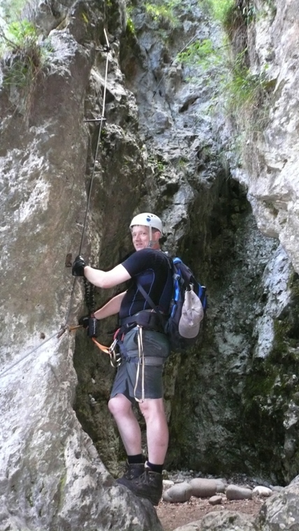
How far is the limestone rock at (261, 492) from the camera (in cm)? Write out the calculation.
Edge pixels: (252, 489), (272, 493)
True size ≈ 23.8 cm
Size in pixels = √((272 − 252)² + (493 − 489)²) = 20 px
Focal length ≈ 490 px
Depth = focal length × true size ÷ size in pixels = 490 × 23.8 ÷ 20 = 583.1 cm
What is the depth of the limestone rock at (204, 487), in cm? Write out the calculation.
Edge pixels: (189, 484), (216, 484)
True size ≈ 31.4 cm
Size in pixels = 216 − 189 = 27 px
Depth = focal length × true size ÷ size in pixels = 490 × 31.4 ÷ 27 = 569.9 cm
